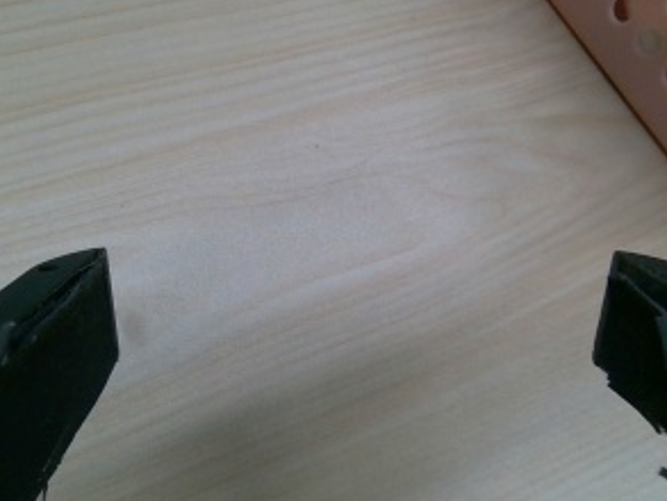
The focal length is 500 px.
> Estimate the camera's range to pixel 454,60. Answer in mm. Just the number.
186
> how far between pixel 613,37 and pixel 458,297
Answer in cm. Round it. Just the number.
11
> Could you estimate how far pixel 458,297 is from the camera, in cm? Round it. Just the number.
15
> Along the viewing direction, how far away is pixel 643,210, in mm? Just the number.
170
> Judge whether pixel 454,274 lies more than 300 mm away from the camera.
no
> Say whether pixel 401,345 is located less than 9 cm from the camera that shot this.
no
